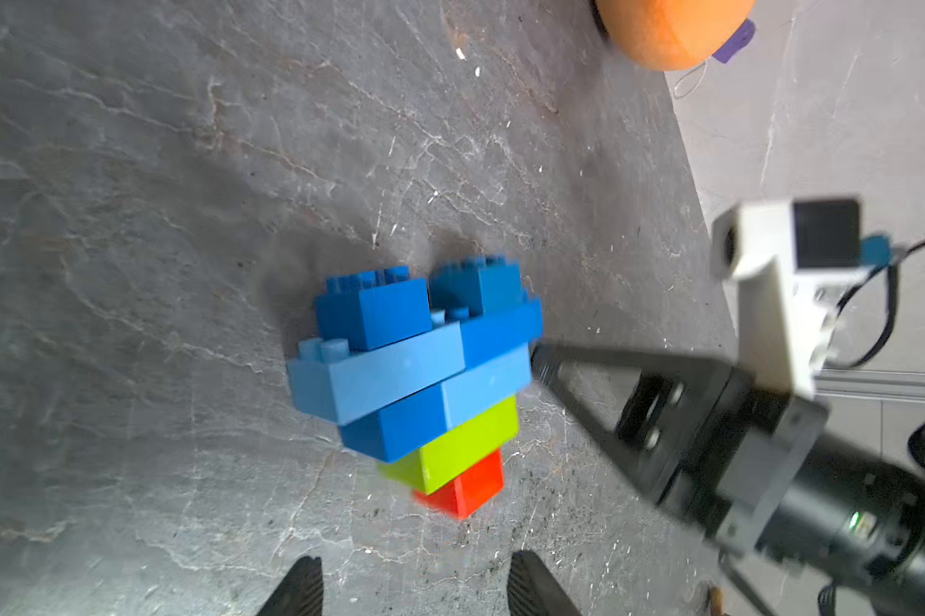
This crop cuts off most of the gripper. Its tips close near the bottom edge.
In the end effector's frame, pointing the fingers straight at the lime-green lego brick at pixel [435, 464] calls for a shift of 8 mm to the right and 26 mm down.
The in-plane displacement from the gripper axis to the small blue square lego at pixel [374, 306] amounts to 14 mm to the left and 37 mm up.
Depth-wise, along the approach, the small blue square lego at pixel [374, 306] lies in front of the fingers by 70 mm.
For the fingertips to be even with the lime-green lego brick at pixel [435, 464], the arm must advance 67 mm.
